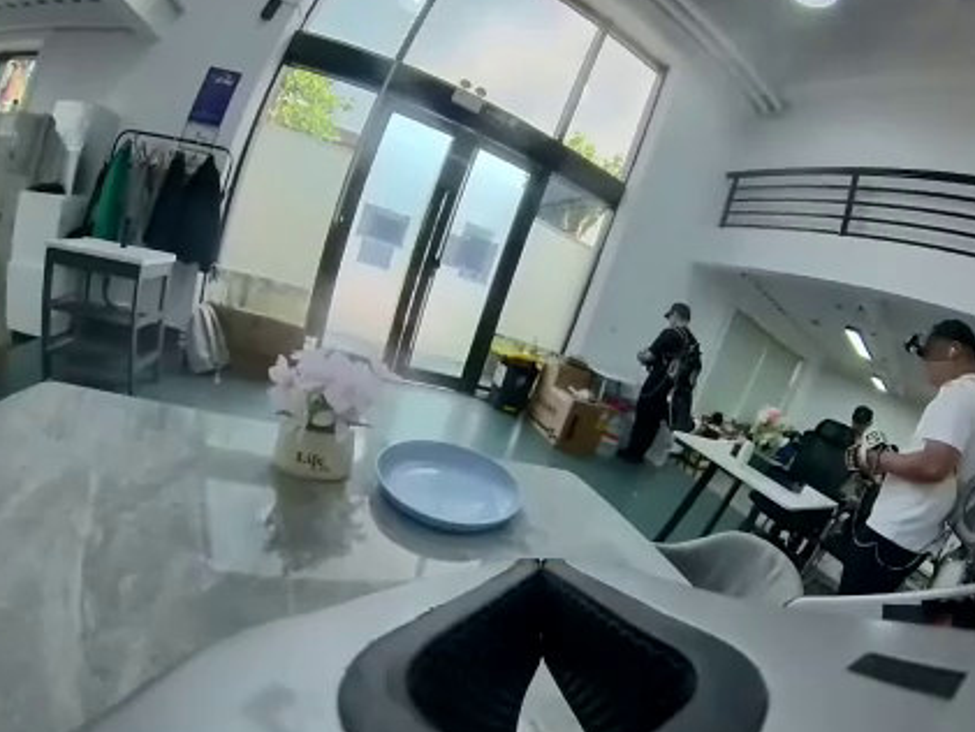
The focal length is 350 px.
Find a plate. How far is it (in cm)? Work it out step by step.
Pixel: (441, 485)
Opposite edges: (378, 464), (517, 510)
Apparent span = √((517 − 378)² + (510 − 464)²) = 146 px
Real span ≈ 24.4 cm
Depth = focal length × real span / apparent span = 350 × 24.4 / 146 = 58.5 cm
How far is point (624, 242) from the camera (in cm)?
346.6
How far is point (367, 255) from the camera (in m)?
2.738
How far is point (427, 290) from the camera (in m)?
3.039
